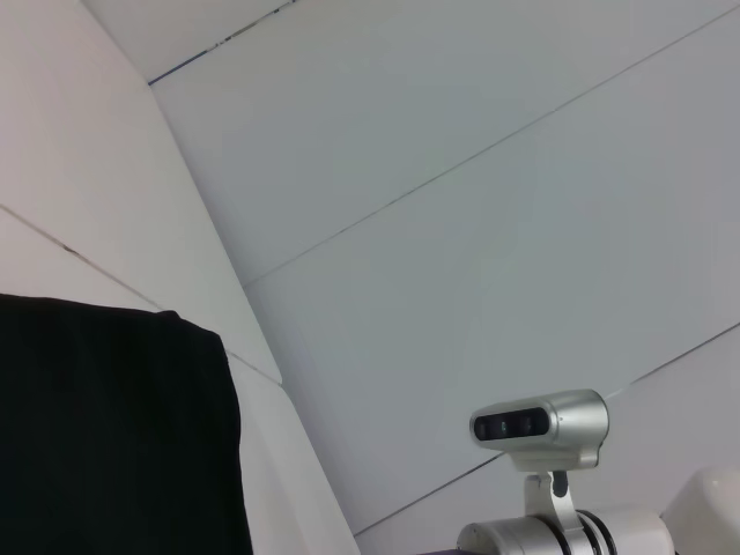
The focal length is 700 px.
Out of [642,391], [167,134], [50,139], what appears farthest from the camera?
[167,134]

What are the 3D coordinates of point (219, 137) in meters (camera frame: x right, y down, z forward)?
(-0.212, -0.216, 1.048)

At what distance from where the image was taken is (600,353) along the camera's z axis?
0.837 m

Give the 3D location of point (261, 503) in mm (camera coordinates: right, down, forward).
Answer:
(-83, 185, 590)

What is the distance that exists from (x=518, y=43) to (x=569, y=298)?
0.373 metres

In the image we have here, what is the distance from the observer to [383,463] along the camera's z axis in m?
0.857

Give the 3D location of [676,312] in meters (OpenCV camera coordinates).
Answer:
(0.369, 0.036, 0.832)

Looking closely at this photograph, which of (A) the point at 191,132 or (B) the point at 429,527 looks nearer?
(B) the point at 429,527

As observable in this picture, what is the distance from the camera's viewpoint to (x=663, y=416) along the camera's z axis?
2.631 ft

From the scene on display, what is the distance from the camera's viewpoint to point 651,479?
2.577ft

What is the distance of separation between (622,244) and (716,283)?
113 mm

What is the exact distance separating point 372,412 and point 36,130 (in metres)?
0.506

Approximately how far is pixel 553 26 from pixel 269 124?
0.420 meters

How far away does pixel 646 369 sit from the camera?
821mm

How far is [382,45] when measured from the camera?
1.031 meters

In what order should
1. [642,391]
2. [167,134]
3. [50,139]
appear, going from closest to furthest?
[50,139] → [642,391] → [167,134]

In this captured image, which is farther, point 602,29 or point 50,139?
point 602,29

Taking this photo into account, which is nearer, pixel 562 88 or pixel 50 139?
pixel 50 139

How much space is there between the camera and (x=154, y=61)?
106.9cm

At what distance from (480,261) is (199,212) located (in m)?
0.383

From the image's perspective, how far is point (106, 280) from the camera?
528 mm

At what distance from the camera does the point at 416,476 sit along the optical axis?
84.3 centimetres

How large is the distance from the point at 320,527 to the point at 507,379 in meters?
0.286
